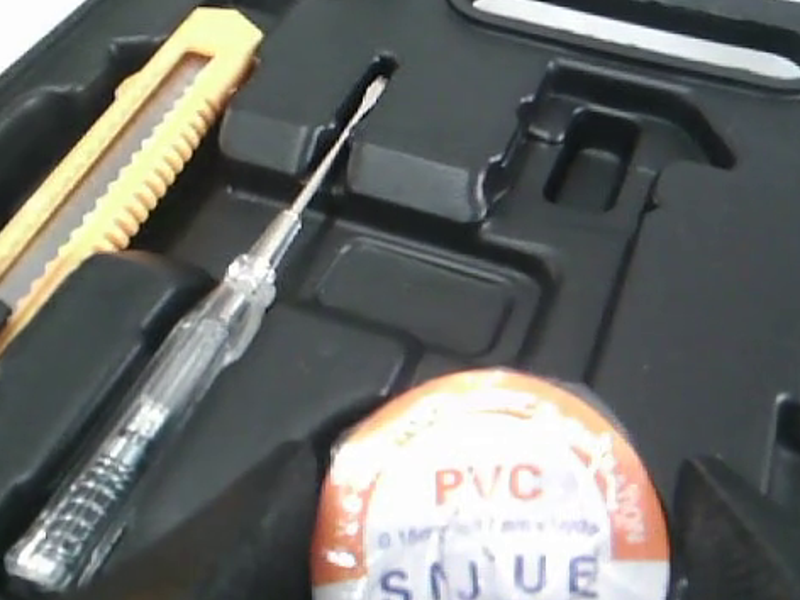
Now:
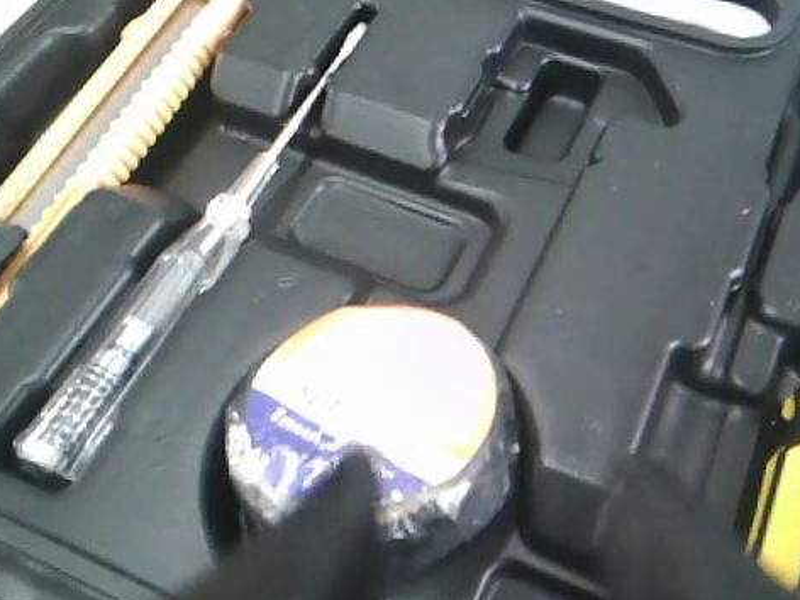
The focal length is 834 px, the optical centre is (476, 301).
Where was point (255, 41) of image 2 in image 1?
[266, 96]
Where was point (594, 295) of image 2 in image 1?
[679, 349]
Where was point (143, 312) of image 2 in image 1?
[159, 391]
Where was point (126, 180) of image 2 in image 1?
[125, 246]
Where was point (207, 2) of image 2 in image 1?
[210, 58]
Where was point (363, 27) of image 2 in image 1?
[383, 81]
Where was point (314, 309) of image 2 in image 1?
[364, 376]
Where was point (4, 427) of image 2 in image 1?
out of view
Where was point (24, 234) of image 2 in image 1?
[8, 310]
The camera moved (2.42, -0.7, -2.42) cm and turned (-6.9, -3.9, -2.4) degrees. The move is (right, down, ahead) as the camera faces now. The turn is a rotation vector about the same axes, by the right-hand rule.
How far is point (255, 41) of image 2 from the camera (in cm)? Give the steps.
Match in image 1: (266, 96)
Lens distortion: small
With the camera's turn undone = (266, 96) rotated by (6.9, 3.9, 2.4) degrees = (330, -18)
Parallax in x = 330 - 255 = 75 px
Pixels from centre = 330 - 476 = -146 px
Depth = (focal length * move right - pixels from centre * move ahead) / parallax = (834 * 2.42 - (-146) * (-2.42)) / 75 = (2018.28 - 353.32) / 75 = 1664.96 / 75 = 22.2 cm
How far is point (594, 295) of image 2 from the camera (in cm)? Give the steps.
Match in image 1: (679, 349)
Lens distortion: small
With the camera's turn undone = (679, 349) rotated by (6.9, 3.9, 2.4) degrees = (740, 258)
Parallax in x = 740 - 594 = 146 px
Pixels from centre = 740 - 476 = 264 px
Depth = (focal length * move right - pixels from centre * move ahead) / parallax = (834 * 2.42 - 264 * (-2.42)) / 146 = (2018.28 - (-638.88)) / 146 = 2657.16 / 146 = 18.2 cm
